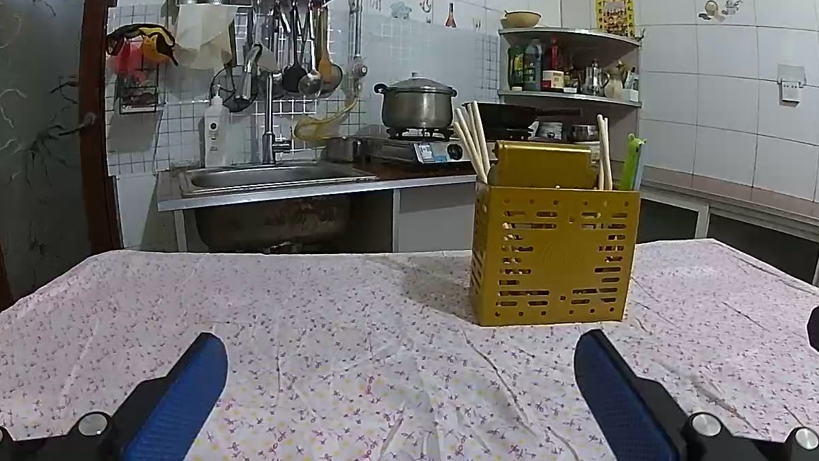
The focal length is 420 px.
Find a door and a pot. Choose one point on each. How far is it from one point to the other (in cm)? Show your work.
Door: pixel (44, 89), depth ≈ 102.2 cm
Pot: pixel (414, 104), depth ≈ 135.9 cm
Offset across the image ≈ 127.2 cm
Depth offset = 135.9 - 102.2 = 33.7 cm
Total distance = √(offset across the image² + depth offset²) = √(127.2² + 33.7²) = 131.6 cm
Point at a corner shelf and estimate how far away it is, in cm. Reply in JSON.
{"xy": [570, 64], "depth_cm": 195.6}
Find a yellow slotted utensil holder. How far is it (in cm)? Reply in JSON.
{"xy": [555, 253], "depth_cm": 36.3}
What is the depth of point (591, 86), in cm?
182.7
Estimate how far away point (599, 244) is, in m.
0.36
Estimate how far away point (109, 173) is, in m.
1.22
